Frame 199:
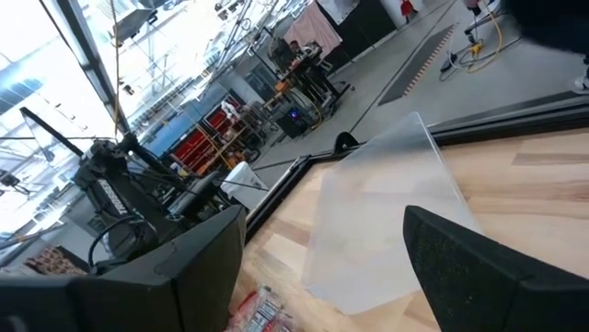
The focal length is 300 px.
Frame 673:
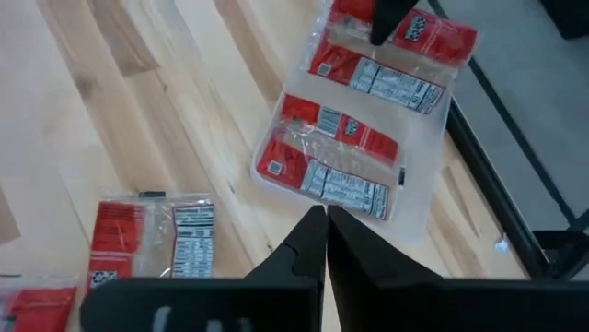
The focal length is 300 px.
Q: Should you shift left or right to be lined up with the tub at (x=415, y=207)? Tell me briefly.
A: Right!
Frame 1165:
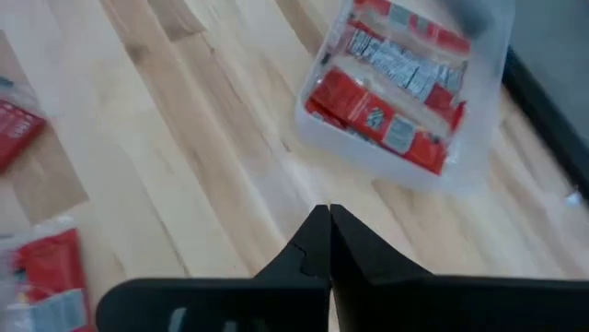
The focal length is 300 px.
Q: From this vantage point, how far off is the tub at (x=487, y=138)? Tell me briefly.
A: The tub at (x=487, y=138) sits about 370 mm away.
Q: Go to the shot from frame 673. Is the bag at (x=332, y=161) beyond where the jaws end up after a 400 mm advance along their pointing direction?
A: Nope.
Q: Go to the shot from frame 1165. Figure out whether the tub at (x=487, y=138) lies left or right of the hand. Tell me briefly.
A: From what I can see, right.
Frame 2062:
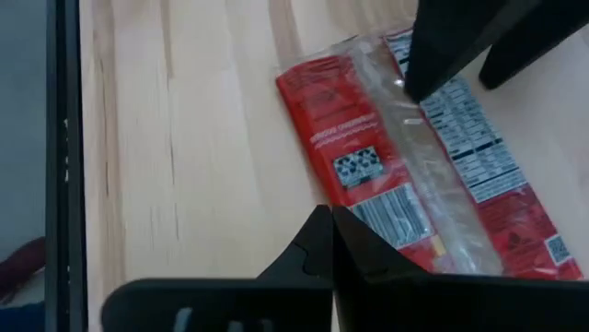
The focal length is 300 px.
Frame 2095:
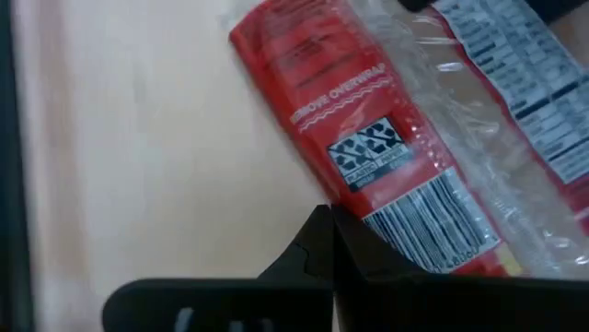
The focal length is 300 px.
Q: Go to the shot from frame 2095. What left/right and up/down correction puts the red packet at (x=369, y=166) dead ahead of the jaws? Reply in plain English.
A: 15 mm right and 18 mm up in the gripper's own frame.
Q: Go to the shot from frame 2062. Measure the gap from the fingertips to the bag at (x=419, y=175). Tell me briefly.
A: About 83 mm straight-line.
